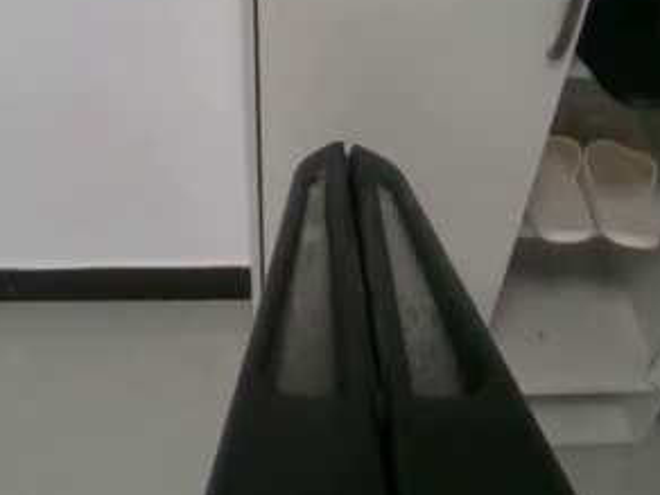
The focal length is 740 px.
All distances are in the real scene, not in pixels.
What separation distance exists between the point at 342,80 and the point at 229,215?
48.7 cm

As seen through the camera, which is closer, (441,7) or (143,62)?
(441,7)

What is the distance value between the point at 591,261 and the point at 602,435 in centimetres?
21.8

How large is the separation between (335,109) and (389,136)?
5.0 centimetres

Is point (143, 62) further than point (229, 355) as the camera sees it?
No

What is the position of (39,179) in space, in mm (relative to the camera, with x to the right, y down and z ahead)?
(-363, -84, 900)

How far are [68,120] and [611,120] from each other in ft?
2.07

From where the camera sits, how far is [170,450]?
3.031ft

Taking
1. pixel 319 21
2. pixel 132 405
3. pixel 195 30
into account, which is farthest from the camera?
pixel 132 405

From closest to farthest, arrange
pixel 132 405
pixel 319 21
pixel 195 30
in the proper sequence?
pixel 319 21 < pixel 195 30 < pixel 132 405

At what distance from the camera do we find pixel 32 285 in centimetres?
102.6

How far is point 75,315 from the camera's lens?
104.3 cm

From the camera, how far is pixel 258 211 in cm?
59.0

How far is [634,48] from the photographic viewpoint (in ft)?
1.99

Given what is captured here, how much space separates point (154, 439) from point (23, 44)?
0.50m

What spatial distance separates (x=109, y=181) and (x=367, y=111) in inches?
19.00

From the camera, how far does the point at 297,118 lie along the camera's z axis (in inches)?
21.00

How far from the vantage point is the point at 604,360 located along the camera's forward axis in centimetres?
89.6

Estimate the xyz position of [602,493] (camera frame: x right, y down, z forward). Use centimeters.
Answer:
(32.4, 29.4, 92.8)

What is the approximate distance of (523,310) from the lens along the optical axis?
934 millimetres

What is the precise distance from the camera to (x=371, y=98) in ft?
1.74

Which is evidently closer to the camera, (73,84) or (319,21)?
(319,21)

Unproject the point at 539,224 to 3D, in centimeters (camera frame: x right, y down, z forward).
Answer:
(20.2, -2.3, 73.9)
